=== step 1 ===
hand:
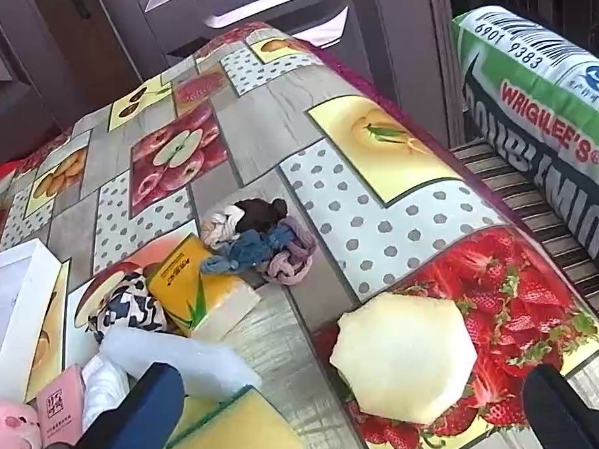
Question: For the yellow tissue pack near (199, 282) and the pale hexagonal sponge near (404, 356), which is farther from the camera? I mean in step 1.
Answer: The yellow tissue pack is farther.

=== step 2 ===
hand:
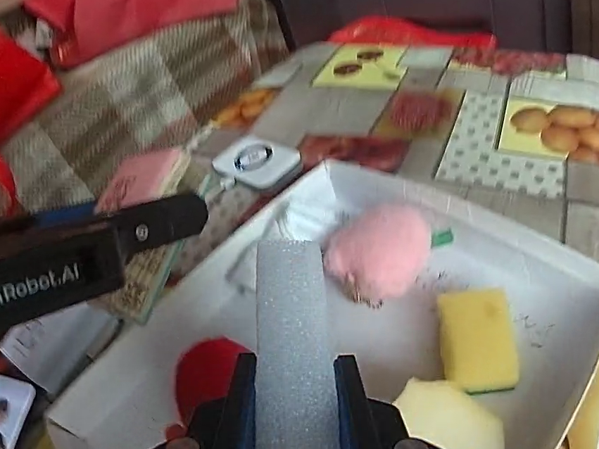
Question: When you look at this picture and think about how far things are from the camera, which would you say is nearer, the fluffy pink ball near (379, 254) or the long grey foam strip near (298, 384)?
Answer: The nearer one is the long grey foam strip.

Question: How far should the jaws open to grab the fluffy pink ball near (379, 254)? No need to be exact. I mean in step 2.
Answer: Looks like 76 mm.

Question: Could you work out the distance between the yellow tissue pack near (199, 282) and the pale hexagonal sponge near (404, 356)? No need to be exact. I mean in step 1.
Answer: Estimated: 140 mm.

